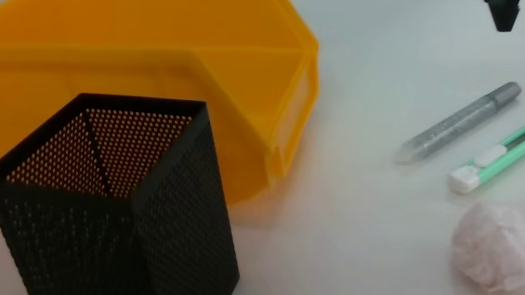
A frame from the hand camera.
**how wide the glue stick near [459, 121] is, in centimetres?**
1.6 centimetres.

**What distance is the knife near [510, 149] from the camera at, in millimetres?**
367 millimetres.

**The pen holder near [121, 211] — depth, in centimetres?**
20.7 centimetres.

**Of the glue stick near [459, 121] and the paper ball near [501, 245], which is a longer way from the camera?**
The glue stick.

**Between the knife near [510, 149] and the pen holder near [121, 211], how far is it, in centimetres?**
26.7 centimetres.

